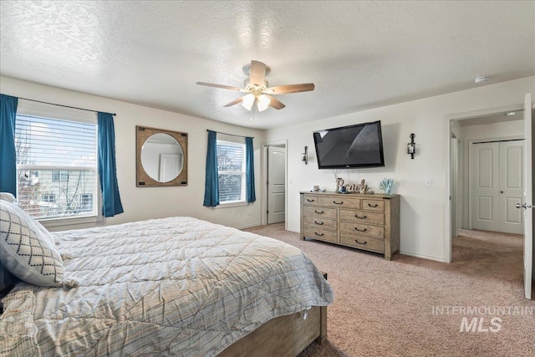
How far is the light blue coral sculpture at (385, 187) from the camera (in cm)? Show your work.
Edges: (389, 178), (385, 193)
True size ≈ 25.4 cm
Apparent size = √((389 − 385)² + (193 − 178)²) = 16 px
Focal length ≈ 230 px
Distance from the camera = focal length × true size / apparent size = 230 × 25.4 / 16 = 365.1 cm
